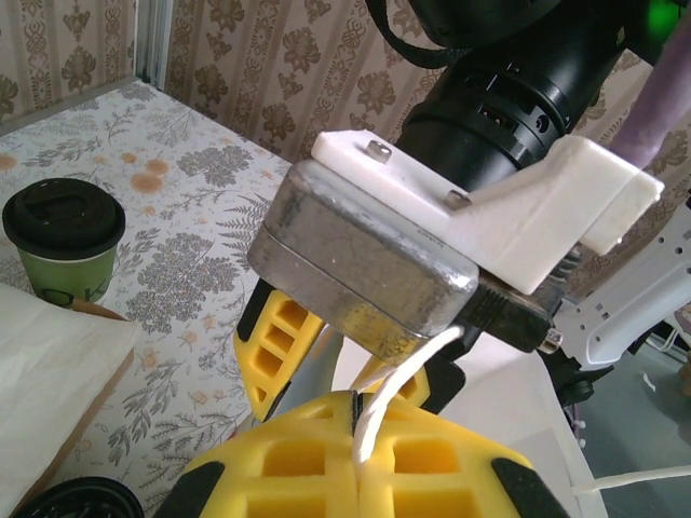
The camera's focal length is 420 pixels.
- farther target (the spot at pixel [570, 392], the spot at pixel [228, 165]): The spot at pixel [228, 165]
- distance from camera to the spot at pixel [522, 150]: 0.14 m
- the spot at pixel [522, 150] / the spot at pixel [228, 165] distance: 0.59 m
